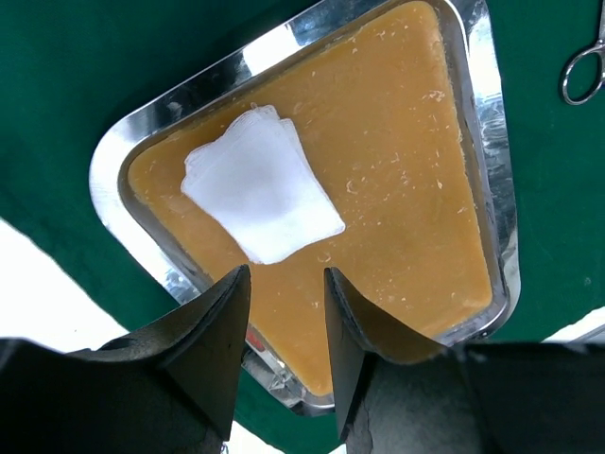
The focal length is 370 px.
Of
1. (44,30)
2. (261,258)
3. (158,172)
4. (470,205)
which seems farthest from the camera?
(470,205)

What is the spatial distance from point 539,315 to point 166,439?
0.33 m

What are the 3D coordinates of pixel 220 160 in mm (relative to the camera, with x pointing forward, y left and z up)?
(157, 34, 30)

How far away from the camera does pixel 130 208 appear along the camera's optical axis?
0.542ft

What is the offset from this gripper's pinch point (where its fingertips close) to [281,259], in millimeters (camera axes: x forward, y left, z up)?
(47, 5, 2)

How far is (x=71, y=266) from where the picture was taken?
0.18 metres

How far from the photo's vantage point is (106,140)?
14.7 centimetres

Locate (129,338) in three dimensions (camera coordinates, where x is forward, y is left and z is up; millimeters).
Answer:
(79, 36, -23)

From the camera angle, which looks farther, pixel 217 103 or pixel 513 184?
pixel 513 184

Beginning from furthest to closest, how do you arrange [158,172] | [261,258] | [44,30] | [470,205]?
[470,205]
[261,258]
[158,172]
[44,30]

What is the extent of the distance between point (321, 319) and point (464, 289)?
10.6 centimetres

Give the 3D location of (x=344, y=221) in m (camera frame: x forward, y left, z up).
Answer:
(0.207, -0.024, 0.005)

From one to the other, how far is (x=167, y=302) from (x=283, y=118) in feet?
0.38

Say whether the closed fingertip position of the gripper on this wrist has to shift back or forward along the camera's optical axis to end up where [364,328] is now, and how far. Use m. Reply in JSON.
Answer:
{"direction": "back", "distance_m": 0.064}

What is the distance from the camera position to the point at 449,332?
0.28 m

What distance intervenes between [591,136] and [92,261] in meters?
0.29

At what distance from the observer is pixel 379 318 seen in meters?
0.09

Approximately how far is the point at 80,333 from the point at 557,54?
0.30 m

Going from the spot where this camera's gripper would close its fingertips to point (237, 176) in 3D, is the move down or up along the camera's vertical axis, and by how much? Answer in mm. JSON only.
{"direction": "up", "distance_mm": 41}

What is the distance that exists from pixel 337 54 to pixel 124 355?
0.14 metres

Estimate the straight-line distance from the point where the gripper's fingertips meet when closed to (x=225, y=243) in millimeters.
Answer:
58

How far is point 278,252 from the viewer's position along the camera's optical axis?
0.19 m

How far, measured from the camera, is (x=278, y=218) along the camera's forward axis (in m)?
0.18

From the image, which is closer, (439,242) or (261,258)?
(261,258)

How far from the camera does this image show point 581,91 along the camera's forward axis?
0.663 ft

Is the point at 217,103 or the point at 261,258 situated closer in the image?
the point at 217,103

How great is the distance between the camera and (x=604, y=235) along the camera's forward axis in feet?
0.89
